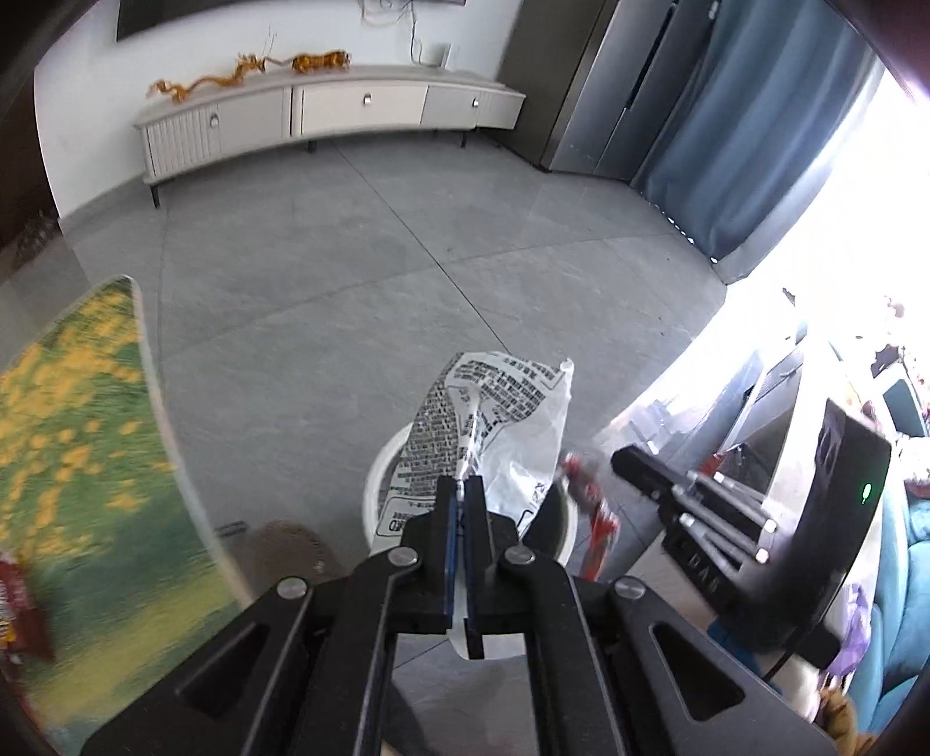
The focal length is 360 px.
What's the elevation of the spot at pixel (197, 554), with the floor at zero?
46.1 cm.
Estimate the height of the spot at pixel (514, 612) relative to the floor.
56.3 cm.
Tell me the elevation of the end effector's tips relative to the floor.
51.2 cm.
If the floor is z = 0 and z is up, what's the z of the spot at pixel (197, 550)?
46.1 cm.
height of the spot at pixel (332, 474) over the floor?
0.0 cm.
